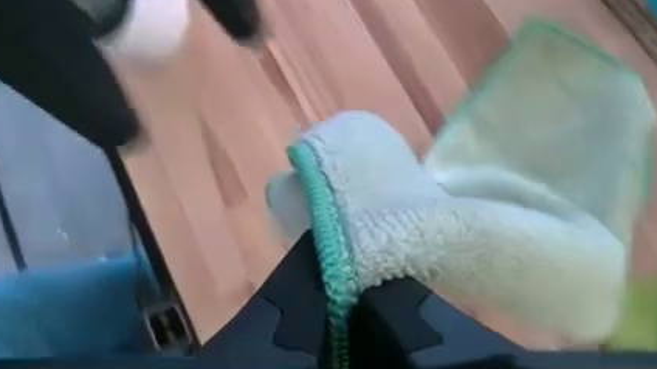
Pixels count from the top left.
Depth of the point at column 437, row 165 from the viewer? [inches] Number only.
16.0
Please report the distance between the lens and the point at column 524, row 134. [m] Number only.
0.382
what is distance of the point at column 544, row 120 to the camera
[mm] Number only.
378
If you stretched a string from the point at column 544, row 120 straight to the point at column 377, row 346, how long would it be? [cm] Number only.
34.8
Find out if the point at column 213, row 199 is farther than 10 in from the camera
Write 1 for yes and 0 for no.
1
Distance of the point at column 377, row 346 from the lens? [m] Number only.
0.071
